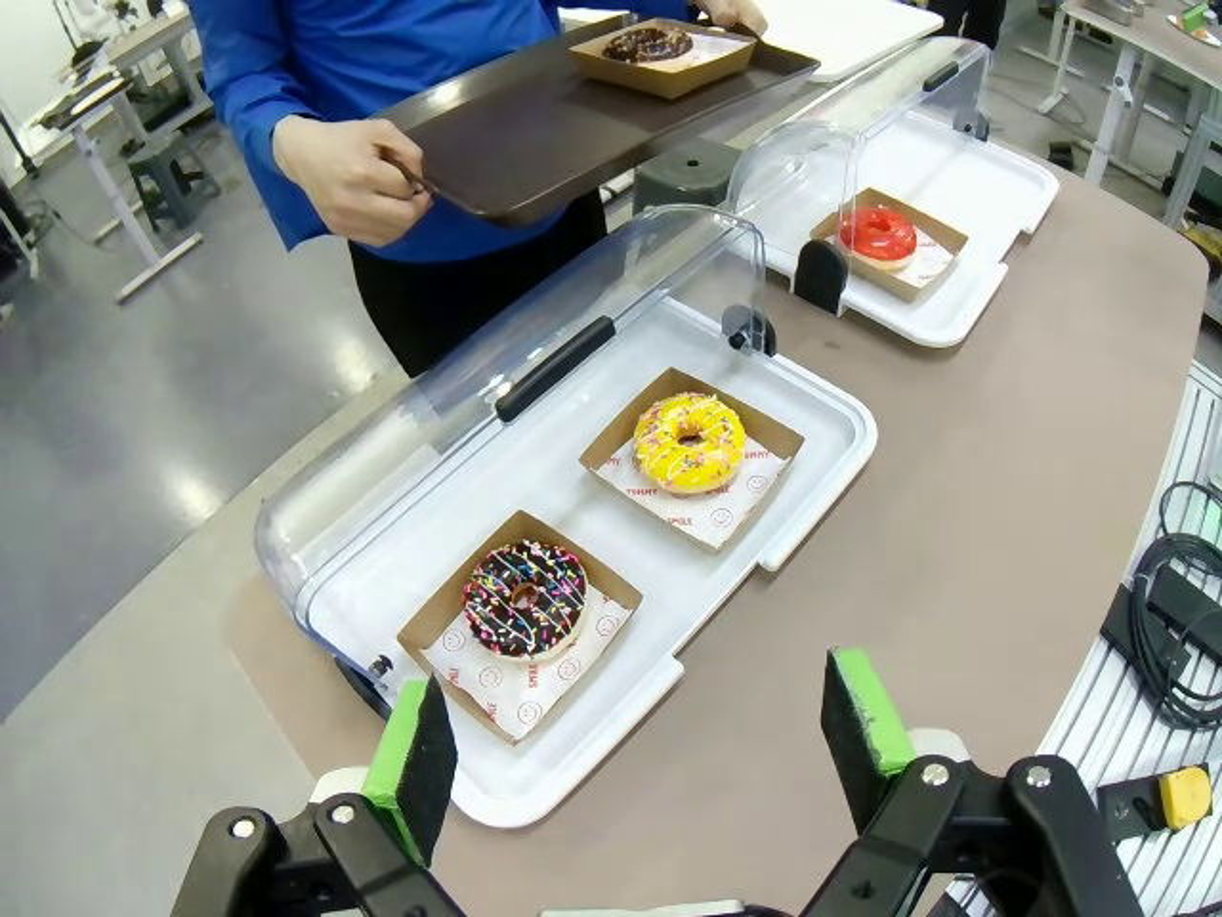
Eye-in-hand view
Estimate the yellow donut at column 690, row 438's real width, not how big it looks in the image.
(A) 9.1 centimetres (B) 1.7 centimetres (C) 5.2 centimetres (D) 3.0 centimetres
(A)
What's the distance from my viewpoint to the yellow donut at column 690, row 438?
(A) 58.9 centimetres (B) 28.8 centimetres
(A)
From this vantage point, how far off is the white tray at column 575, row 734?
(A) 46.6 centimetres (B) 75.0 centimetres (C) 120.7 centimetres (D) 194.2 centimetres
(A)
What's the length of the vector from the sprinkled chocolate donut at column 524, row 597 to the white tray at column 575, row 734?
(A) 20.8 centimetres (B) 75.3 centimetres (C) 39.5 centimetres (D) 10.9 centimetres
(D)
